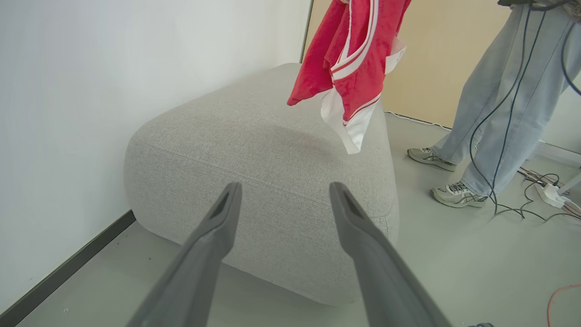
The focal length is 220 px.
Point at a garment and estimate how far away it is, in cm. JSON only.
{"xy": [356, 50], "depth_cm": 26.2}
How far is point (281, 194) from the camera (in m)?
0.348
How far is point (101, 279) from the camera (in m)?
0.462
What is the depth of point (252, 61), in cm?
90.5
